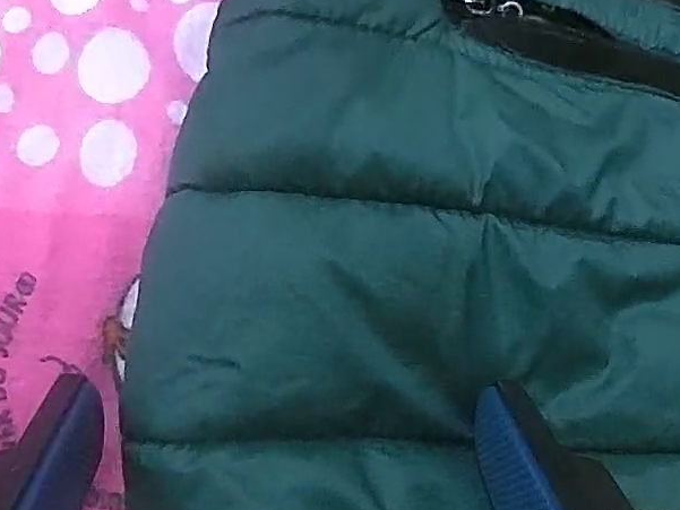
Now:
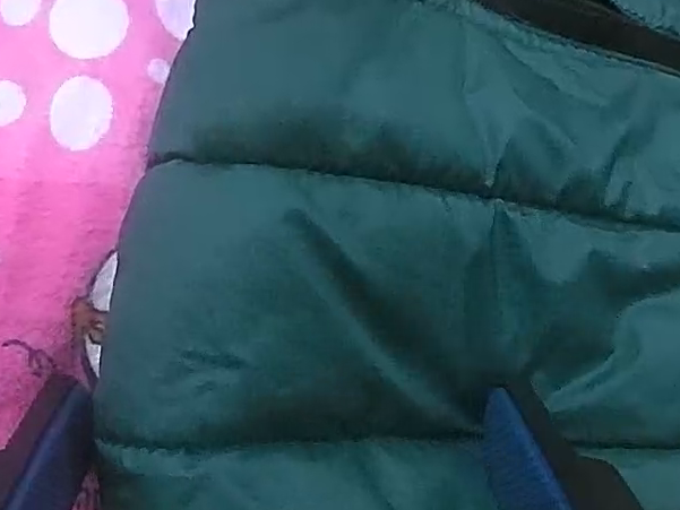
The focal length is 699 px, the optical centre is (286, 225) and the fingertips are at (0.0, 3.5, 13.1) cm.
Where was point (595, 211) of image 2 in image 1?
[583, 224]
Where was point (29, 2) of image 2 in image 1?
[59, 52]
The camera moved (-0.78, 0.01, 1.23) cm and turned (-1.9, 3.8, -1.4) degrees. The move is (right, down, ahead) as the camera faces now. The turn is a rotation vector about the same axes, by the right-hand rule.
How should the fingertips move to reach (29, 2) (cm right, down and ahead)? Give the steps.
In image 1: (59, 52)
Lens distortion: too large to triangulate
Depth by eye: about 13.6 cm
Right of the camera: about -5.4 cm
Down from the camera: about -4.7 cm
From the fingertips = (right, down, depth) - fingertips = (-5.4, -4.7, 13.6) - (0.0, 3.5, 13.1) = (-5.4, -8.2, 0.5) cm
Between the fingers? no
